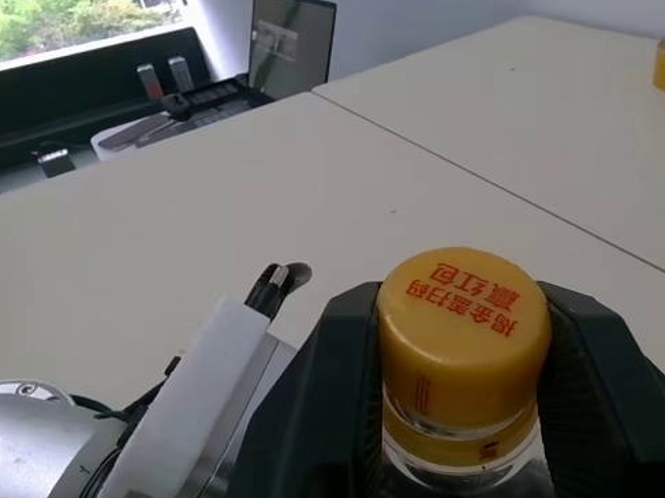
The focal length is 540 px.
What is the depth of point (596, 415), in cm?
6.5
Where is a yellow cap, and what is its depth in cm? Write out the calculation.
Location: (464, 322)
Edges: (460, 247), (470, 428)
Size in pixels = √((470 − 460)² + (428 − 247)²) = 181 px
True size ≈ 2.9 cm
Distance = focal length × true size ÷ size in pixels = 540 × 2.9 ÷ 181 = 8.7 cm
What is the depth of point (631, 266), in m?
0.329
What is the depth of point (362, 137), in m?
0.532
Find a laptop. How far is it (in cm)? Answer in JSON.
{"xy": [291, 25], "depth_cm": 88.2}
